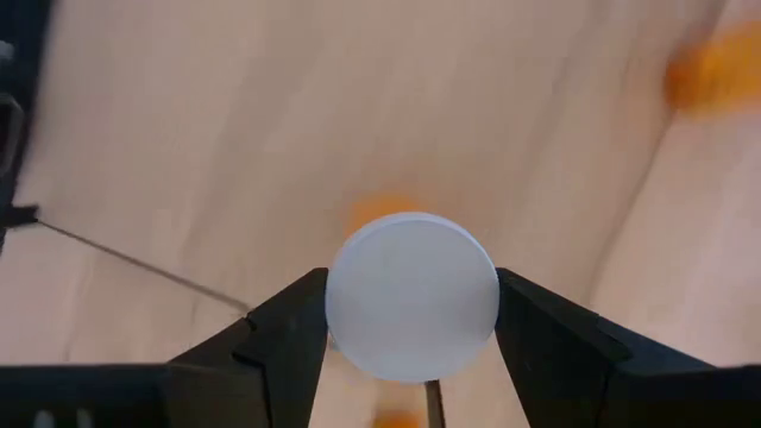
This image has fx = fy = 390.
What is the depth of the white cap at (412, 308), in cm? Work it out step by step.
Real span: about 4.3 cm
Edge pixels: (412, 213), (412, 382)
Span in pixels = 382 - 213 = 169 px
Distance = focal length * real span / span in pixels = 390 * 4.3 / 169 = 9.9 cm
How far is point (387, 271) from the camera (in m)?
0.092
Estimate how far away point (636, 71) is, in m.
0.193
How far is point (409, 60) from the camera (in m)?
0.195
